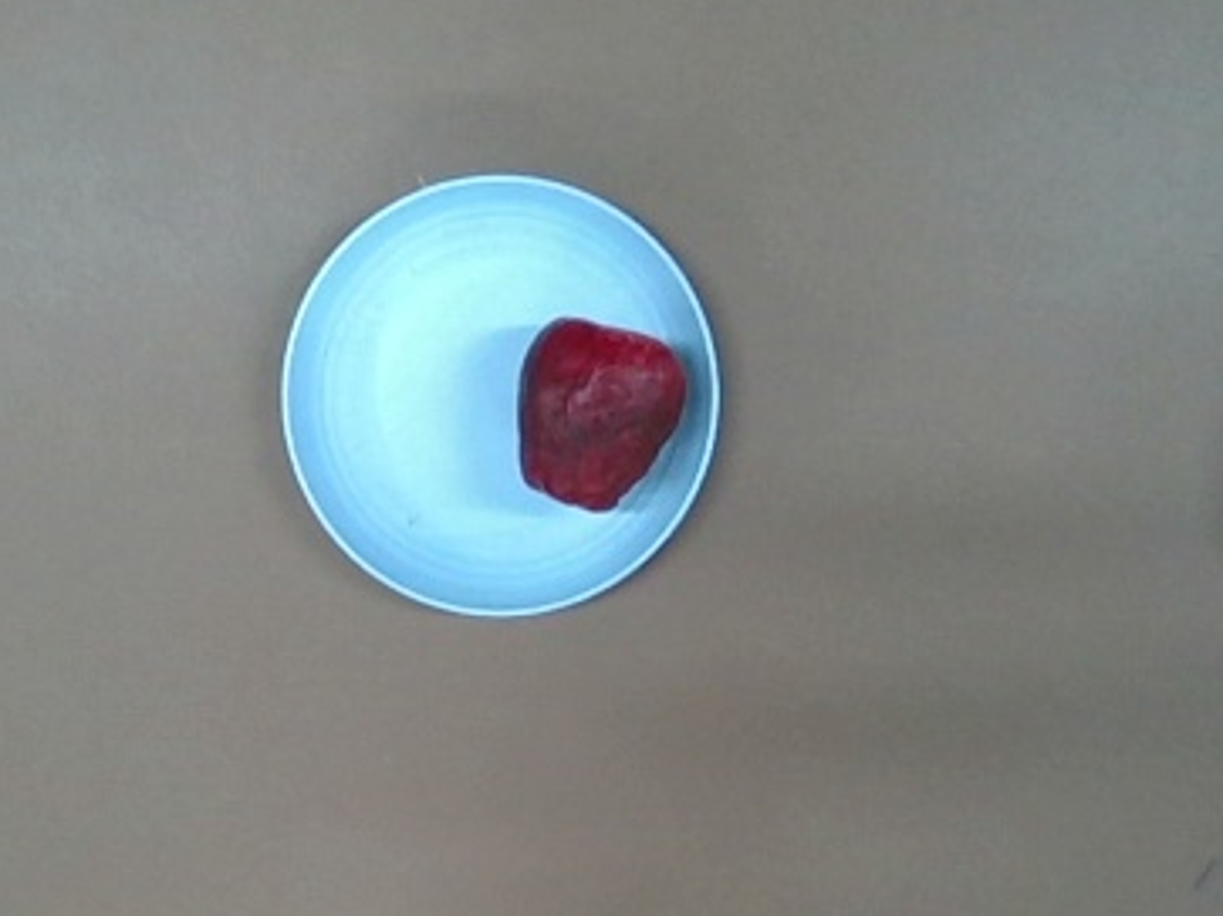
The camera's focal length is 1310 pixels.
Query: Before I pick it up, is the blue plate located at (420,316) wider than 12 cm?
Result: Yes
